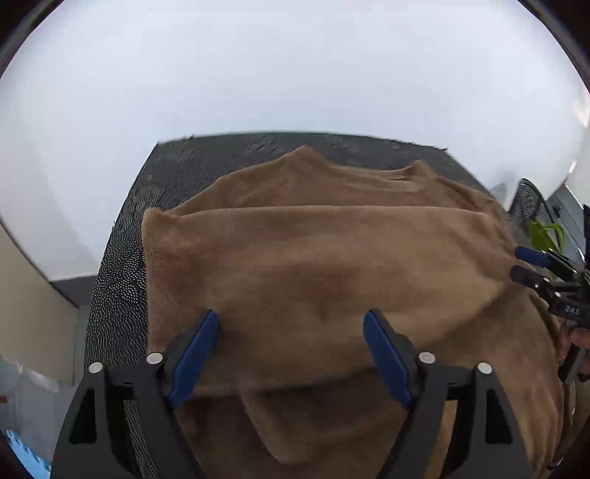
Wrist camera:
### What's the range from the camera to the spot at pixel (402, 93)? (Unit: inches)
About 15 in.

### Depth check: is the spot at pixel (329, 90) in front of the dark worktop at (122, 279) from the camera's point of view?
no

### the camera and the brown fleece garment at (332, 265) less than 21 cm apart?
yes

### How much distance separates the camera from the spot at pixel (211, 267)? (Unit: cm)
The spot at pixel (211, 267) sits about 16 cm away.

